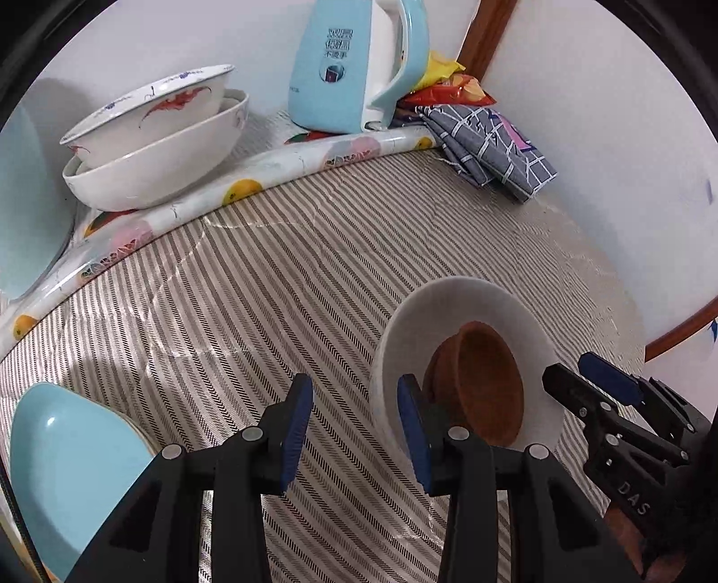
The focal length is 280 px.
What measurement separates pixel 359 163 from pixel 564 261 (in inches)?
11.93

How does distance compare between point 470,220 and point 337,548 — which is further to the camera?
point 470,220

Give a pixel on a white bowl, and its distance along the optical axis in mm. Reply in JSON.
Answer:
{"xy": [453, 309], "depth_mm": 152}

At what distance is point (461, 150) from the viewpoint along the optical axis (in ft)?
0.977

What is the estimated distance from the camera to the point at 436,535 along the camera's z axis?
0.421ft

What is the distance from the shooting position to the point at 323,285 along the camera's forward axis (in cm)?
19.6

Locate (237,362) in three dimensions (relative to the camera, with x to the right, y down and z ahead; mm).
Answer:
(-73, 31, 158)

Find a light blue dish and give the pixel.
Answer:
[67, 467]

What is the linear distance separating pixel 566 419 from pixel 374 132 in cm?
36.2

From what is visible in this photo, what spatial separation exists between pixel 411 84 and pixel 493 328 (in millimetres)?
252

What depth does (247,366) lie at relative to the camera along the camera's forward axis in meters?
0.158

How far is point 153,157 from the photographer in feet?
0.419

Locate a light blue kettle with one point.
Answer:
(354, 62)

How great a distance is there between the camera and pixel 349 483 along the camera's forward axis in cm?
13.8

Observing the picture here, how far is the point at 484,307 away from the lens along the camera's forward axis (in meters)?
0.155

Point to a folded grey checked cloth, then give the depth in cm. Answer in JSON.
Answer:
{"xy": [493, 148], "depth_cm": 28.0}

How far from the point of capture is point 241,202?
21.7 cm

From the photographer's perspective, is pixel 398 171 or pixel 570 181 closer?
pixel 398 171

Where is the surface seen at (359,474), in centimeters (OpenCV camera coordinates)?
(0.3, 9.5, 14.2)

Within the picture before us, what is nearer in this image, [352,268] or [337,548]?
[337,548]

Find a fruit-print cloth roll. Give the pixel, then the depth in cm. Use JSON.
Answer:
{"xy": [251, 184], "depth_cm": 20.8}

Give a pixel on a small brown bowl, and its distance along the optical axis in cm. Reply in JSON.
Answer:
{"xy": [486, 385], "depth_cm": 13.7}

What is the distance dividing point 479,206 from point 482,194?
0.104ft
